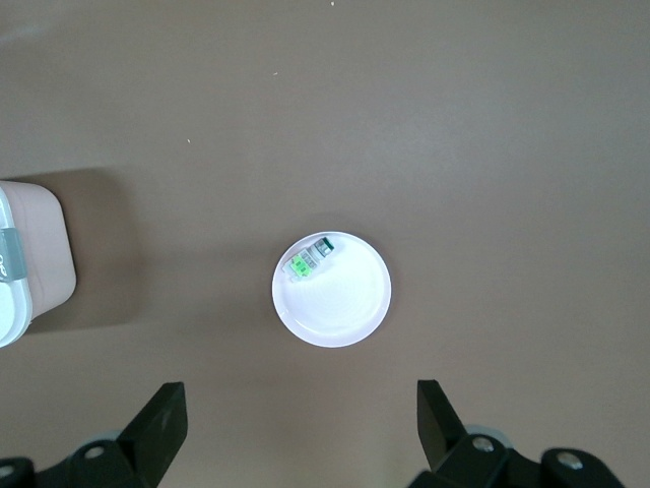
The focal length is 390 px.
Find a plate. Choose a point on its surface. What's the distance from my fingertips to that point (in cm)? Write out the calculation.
Where the fingertips would meet: pixel (301, 388), depth ≈ 16.4 cm
Plate: pixel (332, 309), depth ≈ 62.6 cm
Forward = object depth - fingertip depth = 62.6 - 16.4 = 46.2 cm
Right of the fingertips ≈ 1.9 cm
Down from the fingertips ≈ 4.2 cm
Distance = sqrt(forward^2 + right^2 + down^2) = sqrt(46.2^2 + 1.9^2 + 4.2^2) = 46.4 cm
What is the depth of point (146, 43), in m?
0.585
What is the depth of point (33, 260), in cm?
52.3
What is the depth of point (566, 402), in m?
0.633
